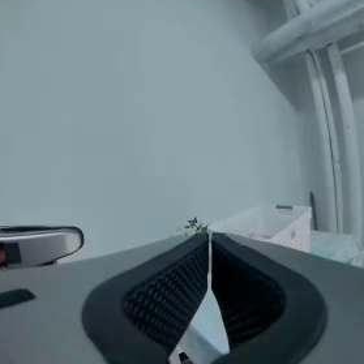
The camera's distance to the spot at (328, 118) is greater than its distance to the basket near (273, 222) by 29.7 cm.
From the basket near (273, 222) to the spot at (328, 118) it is 95.9 cm.
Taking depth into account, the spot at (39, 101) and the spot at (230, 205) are 115.9 cm apart.
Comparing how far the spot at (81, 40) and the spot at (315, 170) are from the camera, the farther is the spot at (315, 170).
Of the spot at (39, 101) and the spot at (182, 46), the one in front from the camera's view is the spot at (39, 101).
